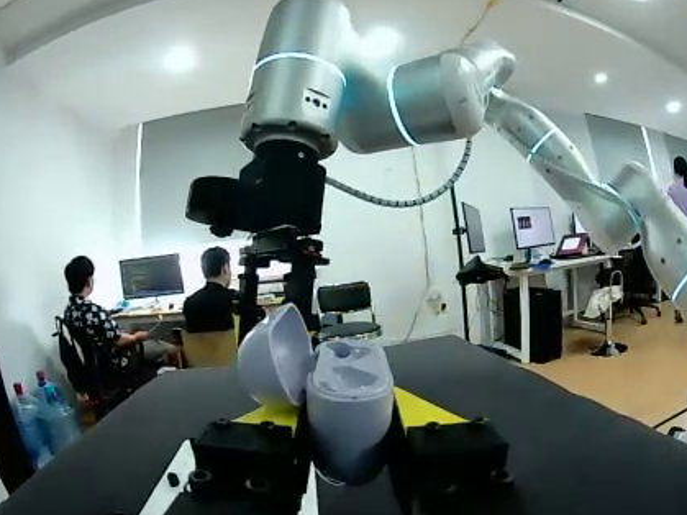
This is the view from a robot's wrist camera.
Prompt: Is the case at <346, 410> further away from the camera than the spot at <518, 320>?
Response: No

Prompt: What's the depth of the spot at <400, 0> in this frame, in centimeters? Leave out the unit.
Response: 168.9

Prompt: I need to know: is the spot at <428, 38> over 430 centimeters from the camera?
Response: No

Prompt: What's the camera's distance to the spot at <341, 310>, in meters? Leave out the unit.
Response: 2.089

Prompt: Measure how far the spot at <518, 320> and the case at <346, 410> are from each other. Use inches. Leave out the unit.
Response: 106.3

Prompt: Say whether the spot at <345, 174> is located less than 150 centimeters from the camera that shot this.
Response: No

